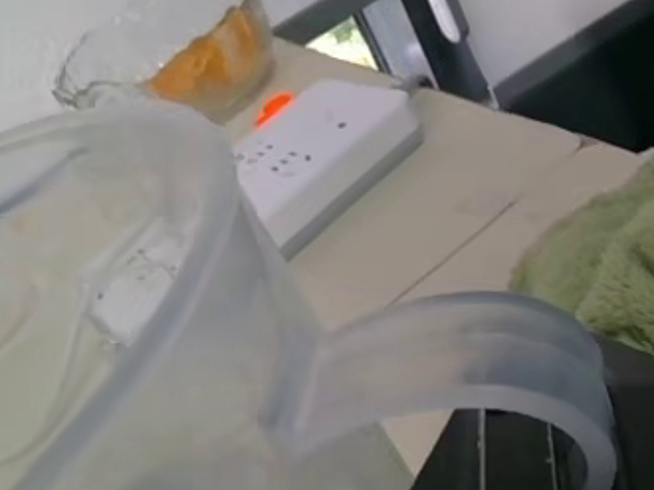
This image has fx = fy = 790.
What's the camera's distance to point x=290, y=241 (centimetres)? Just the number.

39.0

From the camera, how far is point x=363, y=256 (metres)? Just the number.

0.364

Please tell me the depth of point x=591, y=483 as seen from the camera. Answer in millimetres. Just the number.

65

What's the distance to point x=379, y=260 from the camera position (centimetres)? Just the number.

35.5

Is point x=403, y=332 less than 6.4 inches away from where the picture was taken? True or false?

True.

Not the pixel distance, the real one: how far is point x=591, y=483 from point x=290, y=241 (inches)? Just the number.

12.9

